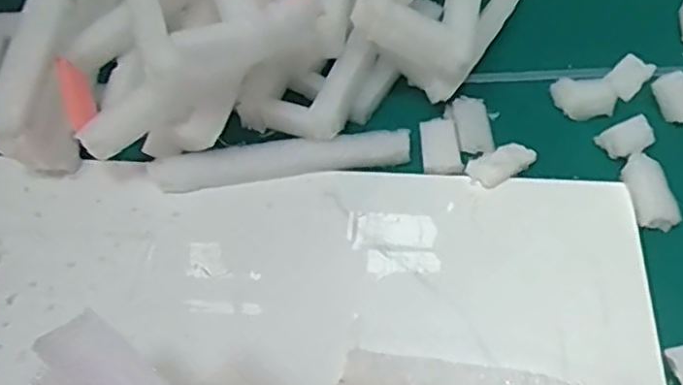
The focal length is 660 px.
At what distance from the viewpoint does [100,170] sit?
54.5 centimetres

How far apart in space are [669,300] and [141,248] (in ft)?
1.288

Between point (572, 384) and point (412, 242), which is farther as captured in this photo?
point (412, 242)

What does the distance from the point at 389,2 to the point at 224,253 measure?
0.230m

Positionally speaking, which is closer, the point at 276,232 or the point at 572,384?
the point at 572,384

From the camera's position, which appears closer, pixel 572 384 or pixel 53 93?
pixel 572 384

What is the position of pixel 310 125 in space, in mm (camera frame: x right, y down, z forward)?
(-24, -53, 527)

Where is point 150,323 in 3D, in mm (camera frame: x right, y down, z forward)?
(-137, 94, 479)

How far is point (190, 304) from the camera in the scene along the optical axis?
1.598 ft

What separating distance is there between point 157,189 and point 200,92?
3.72 inches

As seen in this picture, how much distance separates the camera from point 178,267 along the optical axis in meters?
0.501

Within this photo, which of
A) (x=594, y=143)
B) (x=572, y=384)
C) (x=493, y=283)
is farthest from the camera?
(x=594, y=143)

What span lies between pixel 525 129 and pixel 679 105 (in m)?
0.132

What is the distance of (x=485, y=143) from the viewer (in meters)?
0.568

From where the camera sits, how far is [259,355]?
0.465 metres

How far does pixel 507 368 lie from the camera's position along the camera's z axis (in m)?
0.426

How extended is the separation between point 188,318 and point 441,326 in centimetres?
18.2

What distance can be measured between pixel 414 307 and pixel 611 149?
21.5 centimetres

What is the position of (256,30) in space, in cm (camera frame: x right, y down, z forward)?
(-5.8, -11.0, 45.3)

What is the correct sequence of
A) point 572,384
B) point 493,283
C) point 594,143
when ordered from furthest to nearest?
point 594,143
point 493,283
point 572,384

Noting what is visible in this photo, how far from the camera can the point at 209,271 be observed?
0.503 meters

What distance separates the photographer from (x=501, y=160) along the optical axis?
534 millimetres

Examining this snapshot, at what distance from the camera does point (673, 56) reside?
0.609 meters
